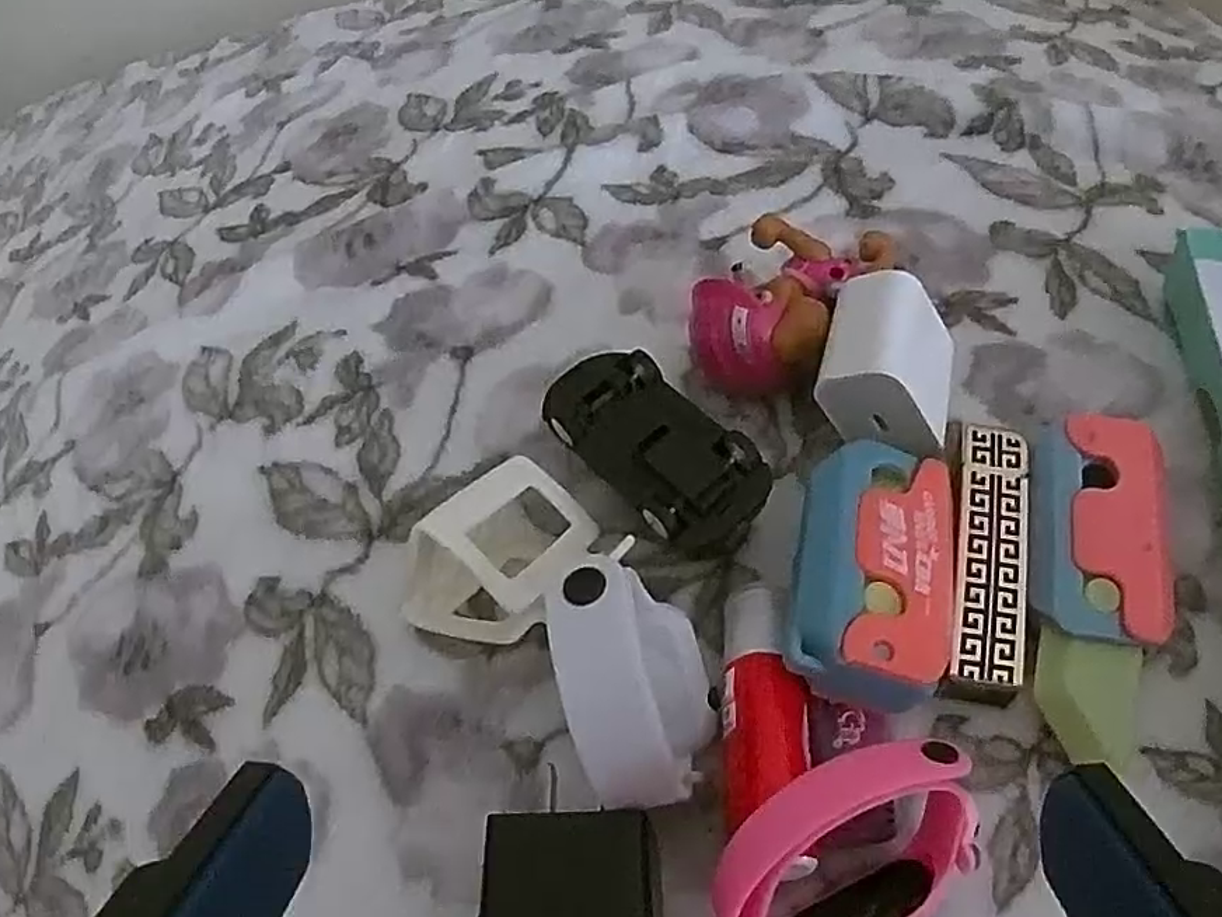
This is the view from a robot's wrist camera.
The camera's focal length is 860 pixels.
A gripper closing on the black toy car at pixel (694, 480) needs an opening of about 3.3 cm.
